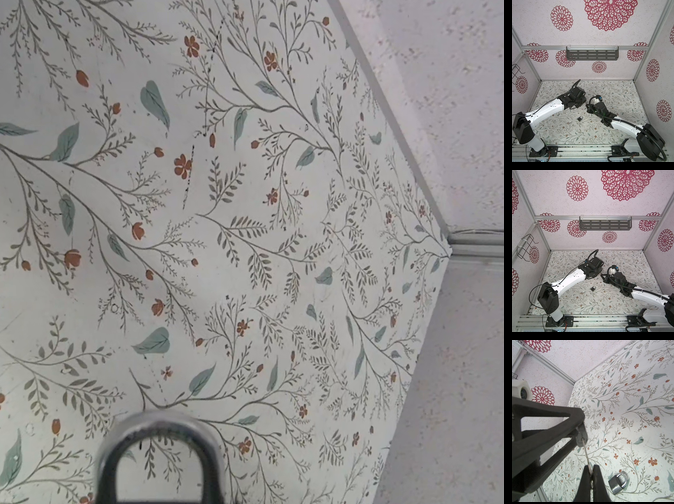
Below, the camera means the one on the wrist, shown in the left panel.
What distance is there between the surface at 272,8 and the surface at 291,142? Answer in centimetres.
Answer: Around 10.5 centimetres.
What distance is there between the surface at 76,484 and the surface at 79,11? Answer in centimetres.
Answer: Around 28.7 centimetres.
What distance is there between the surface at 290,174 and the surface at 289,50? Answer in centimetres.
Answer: Around 10.1 centimetres.
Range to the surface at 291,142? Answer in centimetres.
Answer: Around 42.4 centimetres.
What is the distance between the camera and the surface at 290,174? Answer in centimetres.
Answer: Around 42.4 centimetres.
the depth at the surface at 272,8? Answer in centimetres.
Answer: Around 39.5 centimetres.
